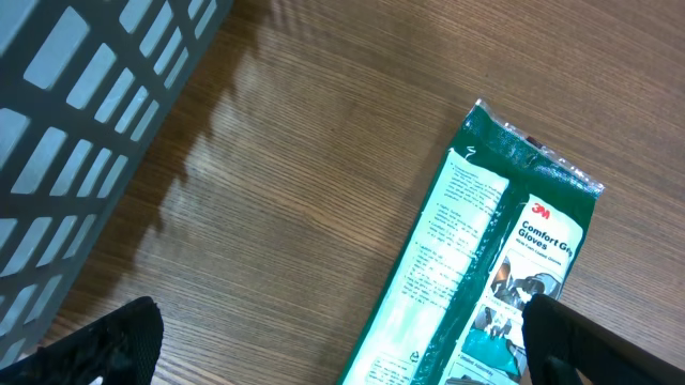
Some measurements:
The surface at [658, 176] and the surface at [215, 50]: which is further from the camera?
The surface at [658, 176].
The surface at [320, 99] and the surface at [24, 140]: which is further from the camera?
The surface at [320, 99].
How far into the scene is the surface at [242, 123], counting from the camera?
Roughly 26.0 cm.
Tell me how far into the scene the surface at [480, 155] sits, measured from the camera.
Roughly 27.2 cm.
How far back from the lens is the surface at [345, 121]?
Roughly 27.2 cm.
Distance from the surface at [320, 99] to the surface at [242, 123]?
Roughly 6.2 cm.
